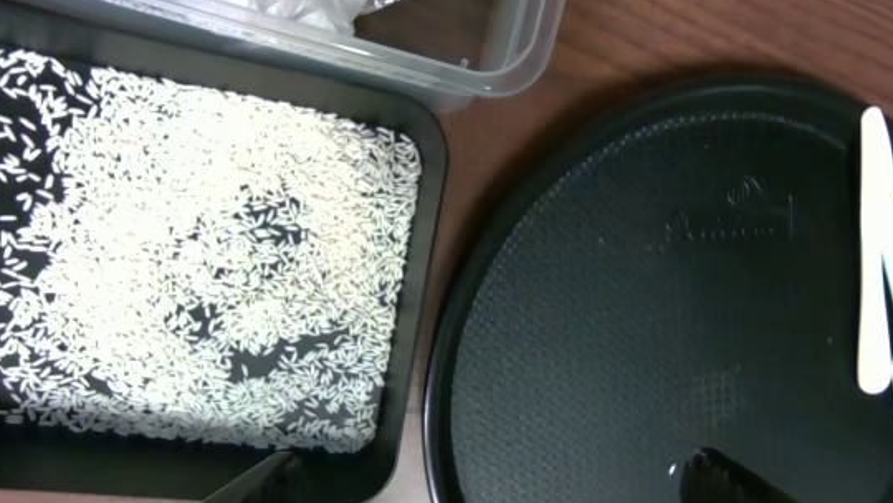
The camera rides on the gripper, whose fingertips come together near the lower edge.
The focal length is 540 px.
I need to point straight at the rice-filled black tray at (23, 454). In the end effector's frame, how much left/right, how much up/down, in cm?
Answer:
Go 21.2 centimetres to the left and 9.9 centimetres down.
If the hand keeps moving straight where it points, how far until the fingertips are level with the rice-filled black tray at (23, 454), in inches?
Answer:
Something like 4.3 inches.
